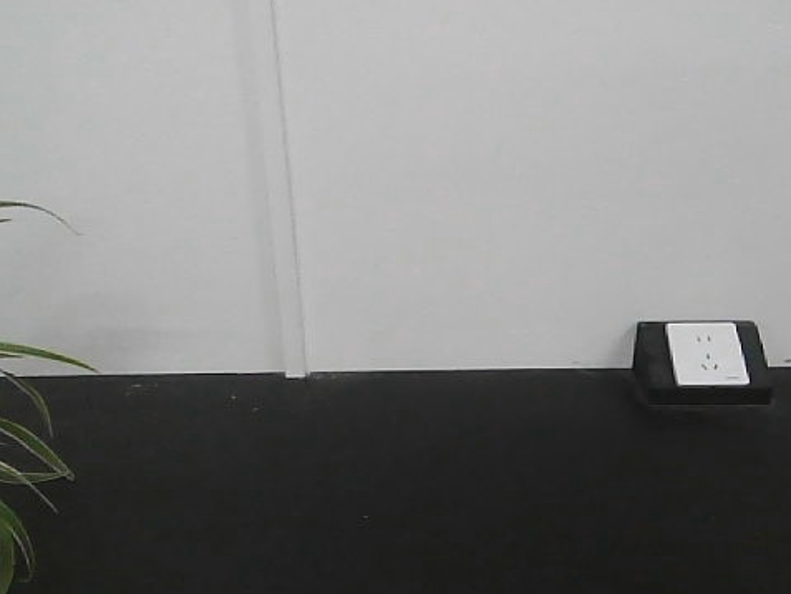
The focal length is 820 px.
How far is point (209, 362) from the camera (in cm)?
105.2
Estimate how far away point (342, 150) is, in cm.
93.5
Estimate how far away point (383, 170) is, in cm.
94.3
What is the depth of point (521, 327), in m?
1.032
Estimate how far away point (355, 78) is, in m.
0.898
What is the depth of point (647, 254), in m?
0.992
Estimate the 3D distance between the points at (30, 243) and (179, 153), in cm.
22.4
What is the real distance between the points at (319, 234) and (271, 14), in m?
0.251
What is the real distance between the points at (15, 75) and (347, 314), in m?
0.453
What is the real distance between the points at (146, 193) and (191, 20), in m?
0.206
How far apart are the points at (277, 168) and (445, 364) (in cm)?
32.5
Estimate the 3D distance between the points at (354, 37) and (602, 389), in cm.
50.8
